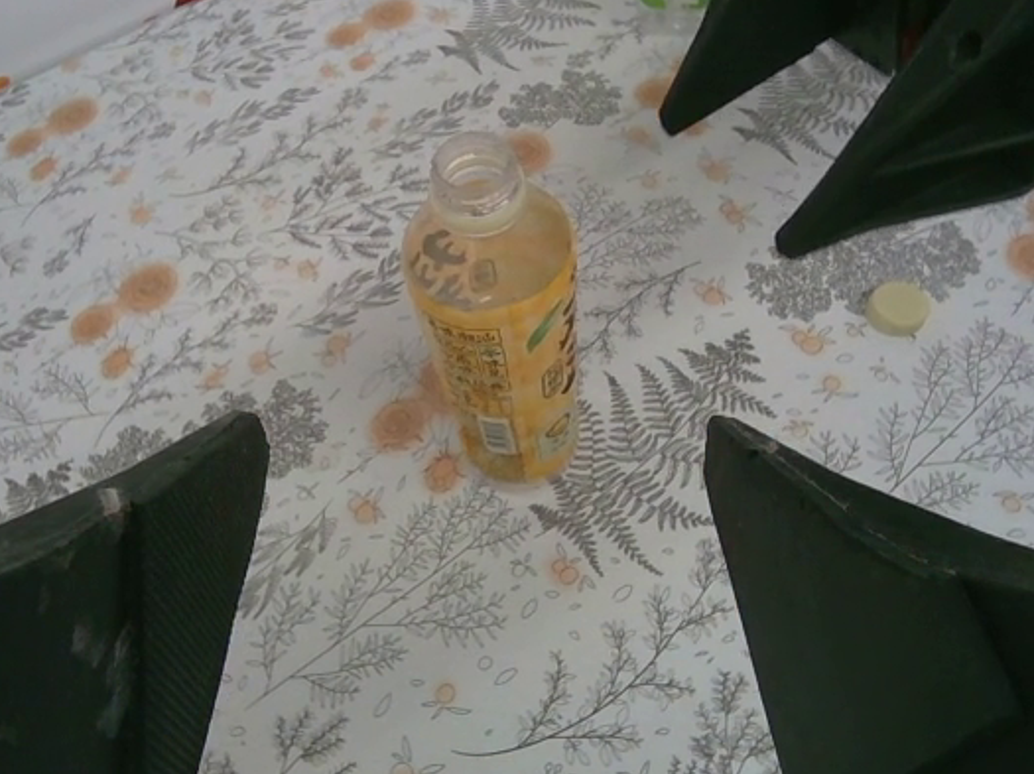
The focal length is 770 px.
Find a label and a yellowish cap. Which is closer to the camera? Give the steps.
Label: at (507, 359), depth ≈ 28.1 cm
Yellowish cap: at (897, 304), depth ≈ 41.6 cm
Compare the depths: 28.1 < 41.6
Closer to the camera: label
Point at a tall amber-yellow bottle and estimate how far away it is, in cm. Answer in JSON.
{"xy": [489, 241], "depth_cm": 24.4}
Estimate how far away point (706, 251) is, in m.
0.461
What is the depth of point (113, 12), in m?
0.678
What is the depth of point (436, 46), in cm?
59.0
